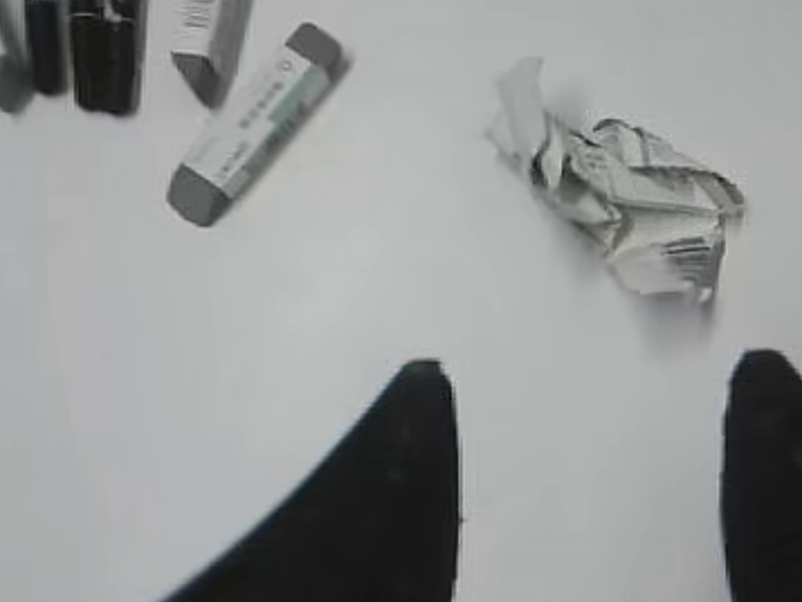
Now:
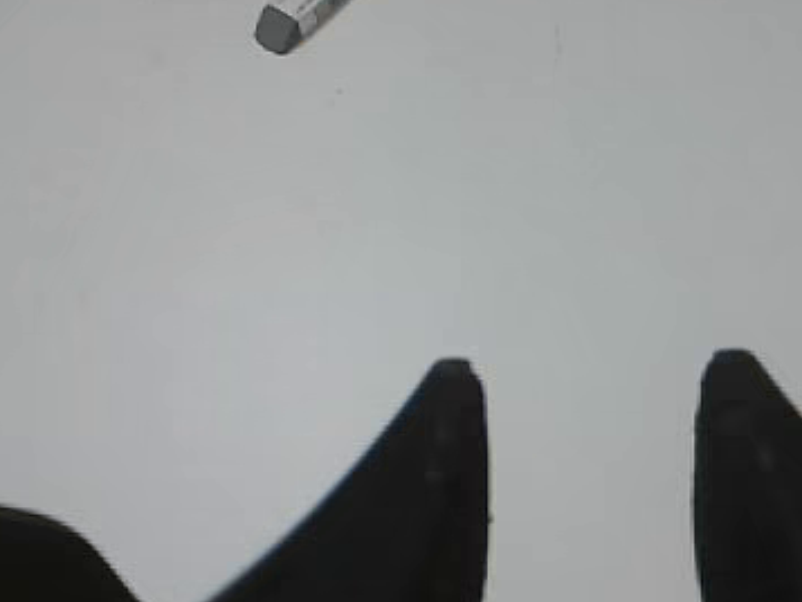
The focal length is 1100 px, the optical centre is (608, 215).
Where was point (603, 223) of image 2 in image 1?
[636, 494]
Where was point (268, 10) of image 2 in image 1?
[183, 171]
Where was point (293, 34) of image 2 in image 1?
[218, 202]
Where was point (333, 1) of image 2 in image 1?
[271, 145]
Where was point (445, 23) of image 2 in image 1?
[426, 170]
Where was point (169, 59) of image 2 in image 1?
[59, 237]
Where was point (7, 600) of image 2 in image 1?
out of view
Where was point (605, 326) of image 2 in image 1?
out of view
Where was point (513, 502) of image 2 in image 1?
out of view
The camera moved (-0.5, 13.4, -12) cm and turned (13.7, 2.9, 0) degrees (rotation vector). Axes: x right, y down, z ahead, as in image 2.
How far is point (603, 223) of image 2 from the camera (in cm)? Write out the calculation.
In image 1: (636, 494)
Lens distortion: small
Without the rotation = (636, 494) rotated by (-13.7, -2.9, 0) degrees = (580, 798)
Disparity in y = 798 - 223 = 575 px
Pixels from centre = 798 - 215 = 583 px
Depth = (focal length * move down - pixels from centre * move ahead) / disparity = (1100 * 13.4 - 583 * (-12)) / 575 = (14740 - (-6996)) / 575 = 21736 / 575 = 37.8 cm
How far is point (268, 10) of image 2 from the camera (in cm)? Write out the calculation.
In image 1: (183, 171)
Lens distortion: small
Without the rotation = (183, 171) rotated by (-13.7, -2.9, 0) degrees = (108, 439)
Disparity in y = 439 - 10 = 429 px
Pixels from centre = 439 - 215 = 224 px
Depth = (focal length * move down - pixels from centre * move ahead) / disparity = (1100 * 13.4 - 224 * (-12)) / 429 = (14740 - (-2688)) / 429 = 17428 / 429 = 40.6 cm
